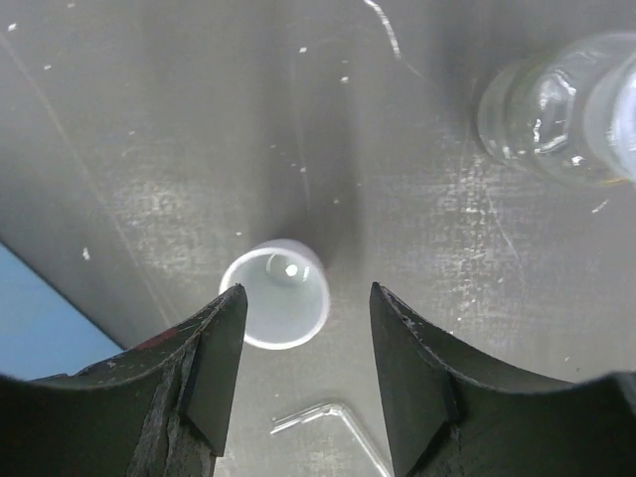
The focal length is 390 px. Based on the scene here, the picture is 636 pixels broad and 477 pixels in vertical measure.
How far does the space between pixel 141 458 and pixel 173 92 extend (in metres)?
0.15

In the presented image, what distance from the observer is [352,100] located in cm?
16.8

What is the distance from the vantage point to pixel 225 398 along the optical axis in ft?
0.37

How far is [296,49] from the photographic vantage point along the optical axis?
0.16 metres

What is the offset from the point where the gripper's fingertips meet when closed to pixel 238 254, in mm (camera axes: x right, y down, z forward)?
(-36, -14, 45)

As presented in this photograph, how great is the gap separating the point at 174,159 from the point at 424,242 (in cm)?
12.4

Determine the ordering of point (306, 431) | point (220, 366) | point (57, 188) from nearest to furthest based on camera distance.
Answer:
point (220, 366)
point (57, 188)
point (306, 431)

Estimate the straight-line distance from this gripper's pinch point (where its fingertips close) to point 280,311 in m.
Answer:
0.03

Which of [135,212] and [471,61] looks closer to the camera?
[471,61]

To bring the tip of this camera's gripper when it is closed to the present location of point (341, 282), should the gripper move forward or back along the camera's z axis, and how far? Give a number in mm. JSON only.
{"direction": "forward", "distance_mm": 45}

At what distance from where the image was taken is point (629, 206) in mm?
171

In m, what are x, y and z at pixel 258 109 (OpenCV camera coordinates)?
(-0.026, -0.059, 0.173)

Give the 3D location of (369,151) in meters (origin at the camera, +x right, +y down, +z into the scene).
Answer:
(0.023, -0.040, 0.174)

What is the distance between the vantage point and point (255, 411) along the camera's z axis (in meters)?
0.22

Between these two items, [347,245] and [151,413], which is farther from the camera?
[347,245]

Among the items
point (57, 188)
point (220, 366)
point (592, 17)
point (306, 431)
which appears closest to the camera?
point (220, 366)

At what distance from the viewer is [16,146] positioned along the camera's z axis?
0.19 metres

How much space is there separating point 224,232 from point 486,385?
0.15 m

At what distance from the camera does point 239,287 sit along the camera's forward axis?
14.1cm

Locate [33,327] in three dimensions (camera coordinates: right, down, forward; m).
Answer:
(-0.135, 0.041, 0.183)

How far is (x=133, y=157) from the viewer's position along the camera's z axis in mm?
184

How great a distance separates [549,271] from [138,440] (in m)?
0.18

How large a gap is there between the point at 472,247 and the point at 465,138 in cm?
5.1

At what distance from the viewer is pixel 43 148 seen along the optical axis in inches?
7.34

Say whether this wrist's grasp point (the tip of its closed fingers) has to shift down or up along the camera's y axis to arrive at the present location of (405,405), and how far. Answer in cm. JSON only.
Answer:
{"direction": "down", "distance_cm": 1.9}

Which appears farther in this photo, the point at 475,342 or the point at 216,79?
the point at 475,342

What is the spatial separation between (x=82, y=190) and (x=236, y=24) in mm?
109
